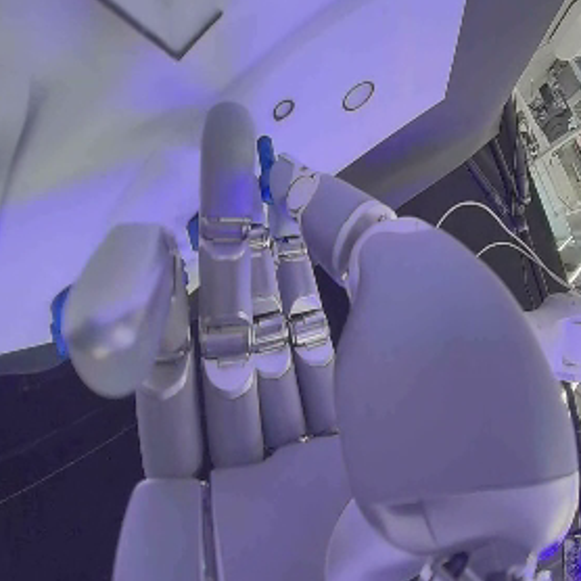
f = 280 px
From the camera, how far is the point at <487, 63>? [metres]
0.187m

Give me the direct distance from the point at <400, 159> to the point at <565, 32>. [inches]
103.9in

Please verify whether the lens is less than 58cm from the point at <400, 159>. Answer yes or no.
yes

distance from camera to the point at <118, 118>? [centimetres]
9.6cm

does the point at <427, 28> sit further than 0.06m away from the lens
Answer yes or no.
yes

